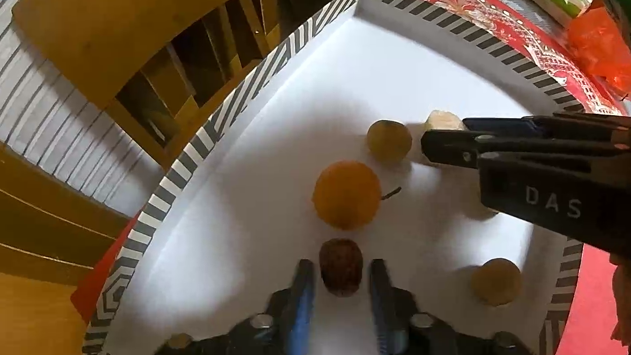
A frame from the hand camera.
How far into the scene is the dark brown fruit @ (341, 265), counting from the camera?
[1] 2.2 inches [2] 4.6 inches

2

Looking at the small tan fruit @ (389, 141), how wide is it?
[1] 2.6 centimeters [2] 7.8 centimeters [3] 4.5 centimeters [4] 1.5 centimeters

1

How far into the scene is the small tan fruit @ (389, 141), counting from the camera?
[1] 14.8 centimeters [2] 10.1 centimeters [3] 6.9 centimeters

1

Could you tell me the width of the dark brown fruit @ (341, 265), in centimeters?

1.9 centimeters

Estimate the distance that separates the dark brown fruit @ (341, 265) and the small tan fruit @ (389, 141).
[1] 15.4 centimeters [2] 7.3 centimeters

2

